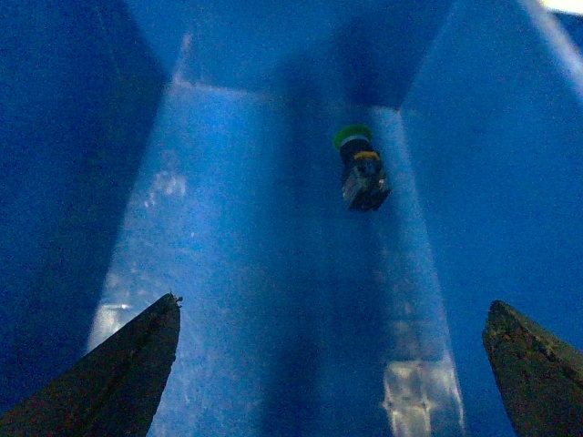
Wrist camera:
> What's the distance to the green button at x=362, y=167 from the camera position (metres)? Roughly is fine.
about 0.31 m
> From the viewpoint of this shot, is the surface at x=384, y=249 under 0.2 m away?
no
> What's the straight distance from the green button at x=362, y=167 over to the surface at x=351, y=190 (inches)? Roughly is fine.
about 1 in
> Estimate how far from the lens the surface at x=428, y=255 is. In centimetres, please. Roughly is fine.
about 33 cm
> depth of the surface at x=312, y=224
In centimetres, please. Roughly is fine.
about 33 cm
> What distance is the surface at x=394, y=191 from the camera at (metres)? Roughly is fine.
about 0.36 m
